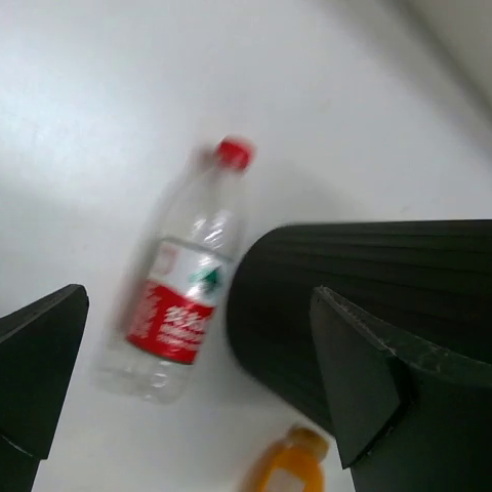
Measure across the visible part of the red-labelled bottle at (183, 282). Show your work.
Real span ≈ 24.7 cm
Edge pixels: (133, 393), (247, 142)
Span in pixels = √((247 - 133)² + (393 - 142)²) = 276 px
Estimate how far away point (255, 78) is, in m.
0.398
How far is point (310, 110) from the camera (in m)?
0.441
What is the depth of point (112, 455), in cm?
35.8
